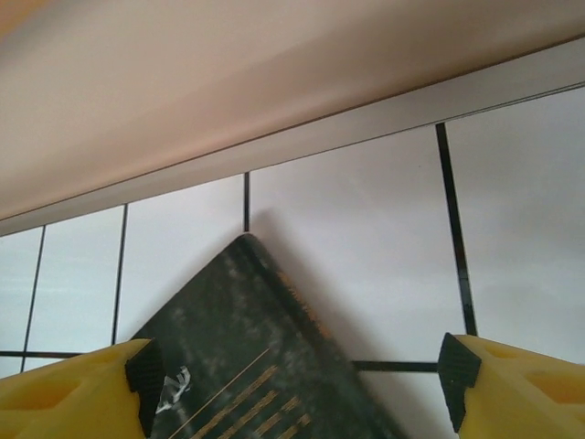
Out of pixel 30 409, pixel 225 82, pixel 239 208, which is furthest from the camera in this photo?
pixel 239 208

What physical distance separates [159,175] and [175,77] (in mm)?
87

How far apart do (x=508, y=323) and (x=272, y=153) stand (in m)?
0.13

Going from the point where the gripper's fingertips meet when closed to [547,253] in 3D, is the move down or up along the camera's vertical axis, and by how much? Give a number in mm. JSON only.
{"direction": "up", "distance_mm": 24}

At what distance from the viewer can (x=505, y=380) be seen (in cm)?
6.6

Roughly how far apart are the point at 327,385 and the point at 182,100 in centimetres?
14.4

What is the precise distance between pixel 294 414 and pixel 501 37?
0.543 feet

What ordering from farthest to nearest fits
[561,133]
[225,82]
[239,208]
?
1. [239,208]
2. [225,82]
3. [561,133]

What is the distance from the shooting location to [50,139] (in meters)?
0.21

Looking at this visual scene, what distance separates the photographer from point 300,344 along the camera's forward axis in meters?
0.15

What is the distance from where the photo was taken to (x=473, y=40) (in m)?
0.14

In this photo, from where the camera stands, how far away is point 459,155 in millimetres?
147

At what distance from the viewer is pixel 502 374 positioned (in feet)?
0.22

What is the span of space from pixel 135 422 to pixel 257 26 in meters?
0.13

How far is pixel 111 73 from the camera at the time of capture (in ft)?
0.52

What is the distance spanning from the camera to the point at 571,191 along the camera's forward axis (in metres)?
0.13

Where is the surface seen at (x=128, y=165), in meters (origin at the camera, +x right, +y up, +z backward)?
(-0.105, 0.038, -0.231)

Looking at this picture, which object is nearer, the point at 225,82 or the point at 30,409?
the point at 30,409

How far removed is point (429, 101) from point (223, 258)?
11.8 cm

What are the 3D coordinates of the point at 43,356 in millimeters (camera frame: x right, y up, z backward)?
(-176, -94, -253)

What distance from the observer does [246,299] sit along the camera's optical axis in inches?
6.43

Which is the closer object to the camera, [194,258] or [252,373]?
[252,373]

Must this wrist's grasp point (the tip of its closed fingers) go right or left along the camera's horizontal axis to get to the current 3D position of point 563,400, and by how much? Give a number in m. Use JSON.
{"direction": "right", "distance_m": 0.052}

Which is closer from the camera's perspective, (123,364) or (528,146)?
(123,364)

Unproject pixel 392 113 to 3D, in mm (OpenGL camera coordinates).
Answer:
(46, 50, -164)

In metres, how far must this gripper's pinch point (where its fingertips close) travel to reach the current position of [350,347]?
0.06

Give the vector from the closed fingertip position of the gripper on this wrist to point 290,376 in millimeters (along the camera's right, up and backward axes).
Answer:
(-3, -27, -52)
